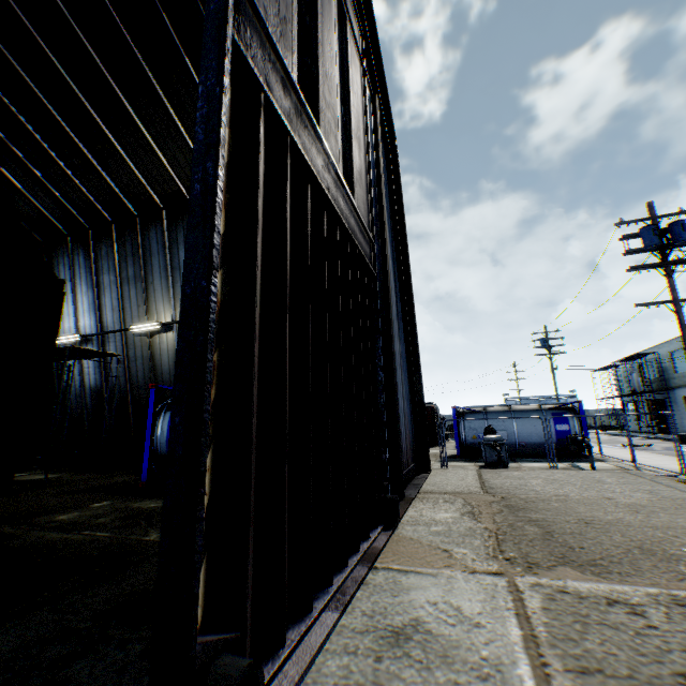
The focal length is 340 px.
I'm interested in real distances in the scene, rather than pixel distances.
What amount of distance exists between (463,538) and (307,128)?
18.6 ft

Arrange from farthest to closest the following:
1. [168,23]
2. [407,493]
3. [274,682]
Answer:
[168,23] → [407,493] → [274,682]

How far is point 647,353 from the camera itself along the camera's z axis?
38.8m

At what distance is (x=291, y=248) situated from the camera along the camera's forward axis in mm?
3381

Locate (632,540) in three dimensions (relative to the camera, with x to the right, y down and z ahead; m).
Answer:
(3.79, 2.59, 4.49)

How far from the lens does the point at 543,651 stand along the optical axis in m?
2.41

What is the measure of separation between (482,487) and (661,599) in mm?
5568

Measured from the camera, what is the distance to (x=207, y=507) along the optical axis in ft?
6.31

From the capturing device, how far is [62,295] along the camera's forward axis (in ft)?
20.1

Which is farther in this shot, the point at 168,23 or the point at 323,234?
the point at 168,23

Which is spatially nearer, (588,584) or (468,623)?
(468,623)

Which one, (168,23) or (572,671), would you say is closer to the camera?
(572,671)

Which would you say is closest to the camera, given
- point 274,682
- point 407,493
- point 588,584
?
point 274,682

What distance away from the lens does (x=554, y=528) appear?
5.07 m

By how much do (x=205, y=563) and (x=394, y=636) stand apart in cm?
173

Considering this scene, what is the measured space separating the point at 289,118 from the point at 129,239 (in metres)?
15.2

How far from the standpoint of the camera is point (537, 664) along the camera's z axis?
7.50ft

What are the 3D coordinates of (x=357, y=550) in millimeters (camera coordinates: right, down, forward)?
(173, 2478, 4098)

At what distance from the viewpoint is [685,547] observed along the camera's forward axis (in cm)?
421

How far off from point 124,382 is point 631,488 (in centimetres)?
1833

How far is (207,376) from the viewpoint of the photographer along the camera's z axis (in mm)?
1853

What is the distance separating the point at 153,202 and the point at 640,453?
28.0 meters

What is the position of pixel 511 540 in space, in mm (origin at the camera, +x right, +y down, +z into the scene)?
(2278, 2669, 4629)
